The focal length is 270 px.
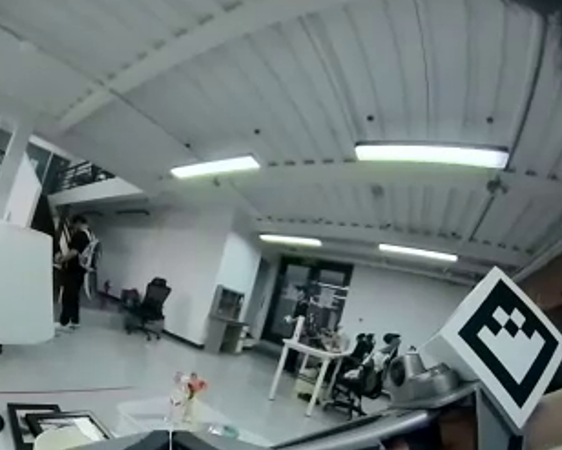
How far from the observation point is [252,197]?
4920 mm

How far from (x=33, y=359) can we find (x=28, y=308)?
7.782ft

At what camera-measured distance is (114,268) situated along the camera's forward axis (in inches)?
195.82

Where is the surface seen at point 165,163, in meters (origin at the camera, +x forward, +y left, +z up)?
(4.013, 1.667, 1.007)

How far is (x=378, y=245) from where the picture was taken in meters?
5.424

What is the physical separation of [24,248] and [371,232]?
5258 mm

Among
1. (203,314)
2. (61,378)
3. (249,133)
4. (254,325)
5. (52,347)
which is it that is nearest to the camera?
(61,378)

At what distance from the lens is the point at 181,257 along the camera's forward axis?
5035 millimetres

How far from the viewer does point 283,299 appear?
6.100m

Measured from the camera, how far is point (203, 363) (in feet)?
11.680

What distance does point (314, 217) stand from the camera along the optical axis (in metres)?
5.313

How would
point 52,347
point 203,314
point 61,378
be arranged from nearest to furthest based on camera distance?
point 61,378, point 52,347, point 203,314

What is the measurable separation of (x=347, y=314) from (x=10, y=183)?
21.126 feet

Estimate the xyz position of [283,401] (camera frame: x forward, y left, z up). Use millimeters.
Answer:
(3068, -170, -2136)

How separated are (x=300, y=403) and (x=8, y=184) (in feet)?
15.328

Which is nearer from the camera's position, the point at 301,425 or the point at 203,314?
the point at 301,425

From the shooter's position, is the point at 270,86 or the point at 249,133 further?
the point at 249,133

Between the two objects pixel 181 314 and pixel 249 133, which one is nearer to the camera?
pixel 249 133

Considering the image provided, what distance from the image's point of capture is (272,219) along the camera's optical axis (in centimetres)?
574.3

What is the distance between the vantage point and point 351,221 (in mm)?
5102

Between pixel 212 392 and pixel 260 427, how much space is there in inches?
28.78

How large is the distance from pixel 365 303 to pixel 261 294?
7.378ft

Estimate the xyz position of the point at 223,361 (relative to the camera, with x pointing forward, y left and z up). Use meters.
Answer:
(4.026, 0.814, -2.172)
